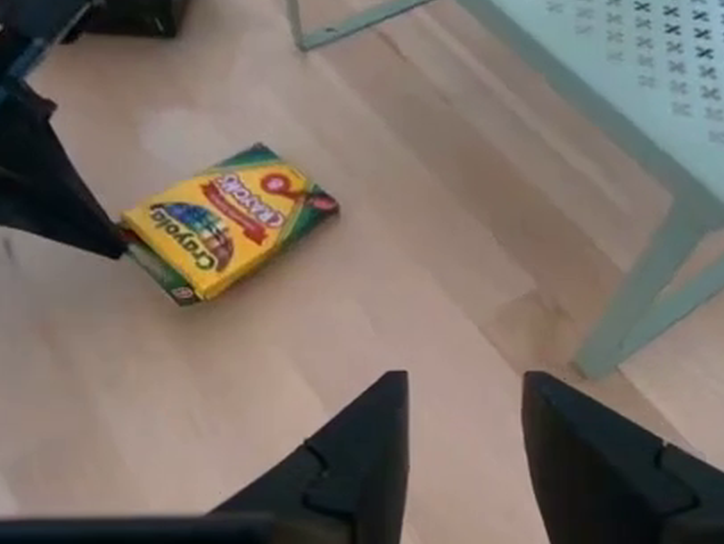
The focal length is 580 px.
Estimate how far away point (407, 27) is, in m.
0.444
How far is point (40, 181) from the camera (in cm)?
26.4
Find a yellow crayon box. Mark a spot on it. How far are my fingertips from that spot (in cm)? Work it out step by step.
Where the fingertips would meet: at (474, 397), depth: about 10.9 cm
Yellow crayon box: at (229, 218), depth: about 32.6 cm
Ahead = object depth - fingertip depth = 32.6 - 10.9 = 21.7 cm
Right of the fingertips: about -11.7 cm
Down from the fingertips: about -6.4 cm
Total distance = sqrt(ahead^2 + right^2 + down^2) = sqrt(21.7^2 + (-11.7)^2 + (-6.4)^2) = 25.5 cm
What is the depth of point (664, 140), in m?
0.187
